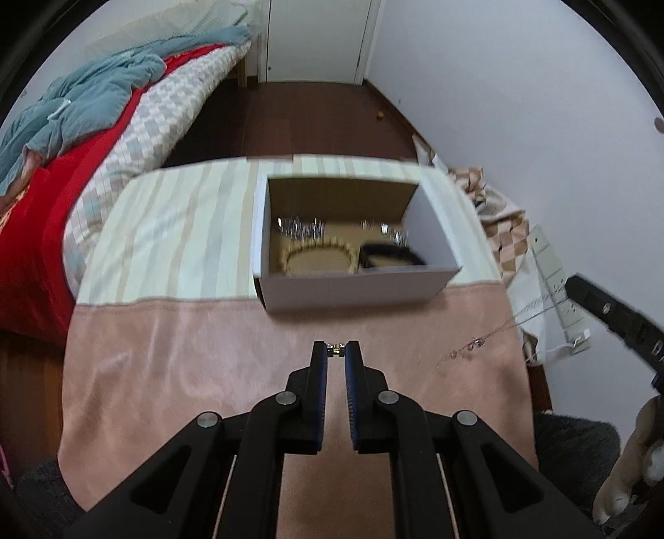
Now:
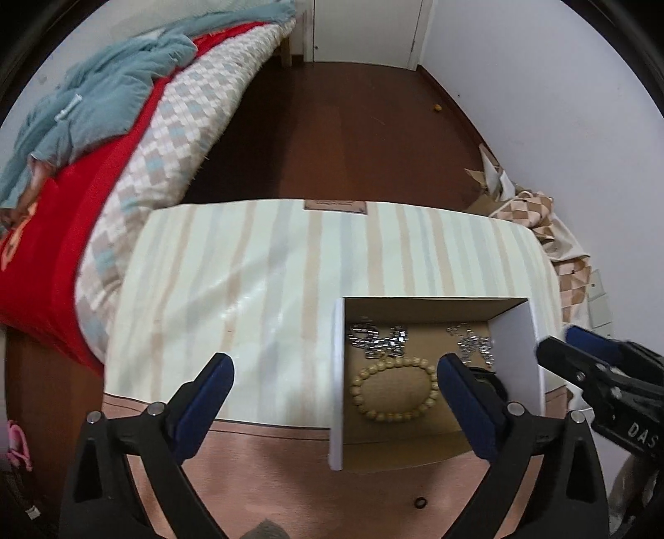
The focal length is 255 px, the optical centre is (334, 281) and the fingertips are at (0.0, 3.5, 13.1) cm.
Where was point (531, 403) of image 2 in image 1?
[446, 258]
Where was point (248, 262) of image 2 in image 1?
[203, 193]
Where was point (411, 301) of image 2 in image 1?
[324, 182]
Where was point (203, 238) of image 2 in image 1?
[172, 185]
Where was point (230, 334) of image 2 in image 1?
[186, 236]
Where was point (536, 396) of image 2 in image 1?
[449, 255]
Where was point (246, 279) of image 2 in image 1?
[201, 203]
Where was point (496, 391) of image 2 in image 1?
[413, 263]
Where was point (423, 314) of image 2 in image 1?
[340, 205]
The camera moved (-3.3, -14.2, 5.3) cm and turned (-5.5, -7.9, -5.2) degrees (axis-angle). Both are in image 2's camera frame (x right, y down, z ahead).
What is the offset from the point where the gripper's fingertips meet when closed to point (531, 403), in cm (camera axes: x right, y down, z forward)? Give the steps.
In image 1: (446, 258)
Lens distortion: too large to triangulate
Depth by eye ~ 15.4 cm
Right of the camera ~ 17.3 cm
Down from the camera ~ 10.7 cm
Offset = (right, down, depth) - fingertips = (17.3, 10.7, 15.4) - (0.0, 3.5, 13.1) = (17.3, 7.2, 2.3) cm
Between the fingers? no
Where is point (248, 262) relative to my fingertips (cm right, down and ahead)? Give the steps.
In image 1: (203, 193)
Lens distortion: too large to triangulate
Depth by eye ~ 24.8 cm
Right of the camera ~ -8.7 cm
Down from the camera ~ -1.9 cm
Offset = (right, down, depth) - fingertips = (-8.7, -1.9, 24.8) - (0.0, 3.5, 13.1) = (-8.7, -5.4, 11.7) cm
Between the fingers? no
